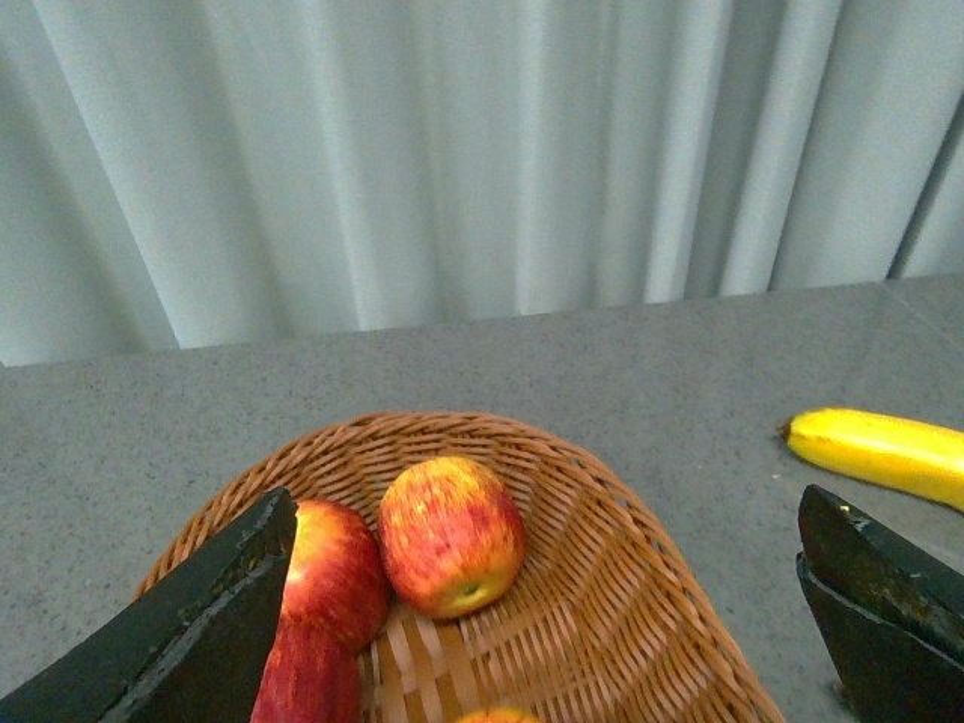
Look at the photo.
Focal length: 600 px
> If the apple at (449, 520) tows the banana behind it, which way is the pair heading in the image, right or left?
left
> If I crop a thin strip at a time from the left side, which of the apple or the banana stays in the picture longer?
the banana
